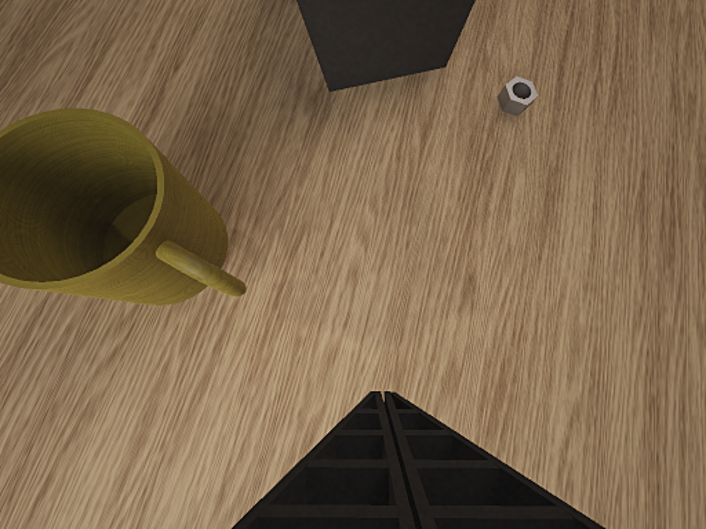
How far must I translate sideways so my jaws align with the mug at (98, 210)?
a. right by 18.1 cm b. left by 18.1 cm
Answer: b.
I want to touch the surface at (31, 276). How should I move, in my own frame?
a. left by 16.0 cm / up by 4.7 cm / forward by 3.0 cm b. right by 16.0 cm / down by 4.7 cm / forward by 3.0 cm c. right by 16.0 cm / up by 4.7 cm / forward by 3.0 cm d. left by 16.0 cm / down by 4.7 cm / forward by 3.0 cm
Answer: a.
Sideways move to line up with the nut at (520, 90), please.
a. right by 13.7 cm b. left by 13.7 cm
Answer: a.
How far is the surface at (665, 205) from the end of the gripper fingers?
a. 9.3 cm b. 14.0 cm c. 21.0 cm d. 31.6 cm
Answer: d.
Can you tell me the distance from the gripper's fingers to the surface at (53, 196)?
a. 21.0 cm b. 13.2 cm
Answer: a.
How far must I push the gripper forward so the fingertips line up with the mug at (98, 210)?
a. 9.0 cm b. 16.4 cm c. 2.7 cm d. 4.9 cm
Answer: a.
How far does the TCP still need to travel forward to reach the level of the nut at (520, 90)?
a. 16.4 cm b. 7.7 cm c. 3.7 cm
Answer: a.
To aim straight at the nut at (520, 90), how far up or down in the end effector's frame should the gripper travel?
a. down by 20.1 cm b. up by 20.1 cm
Answer: b.
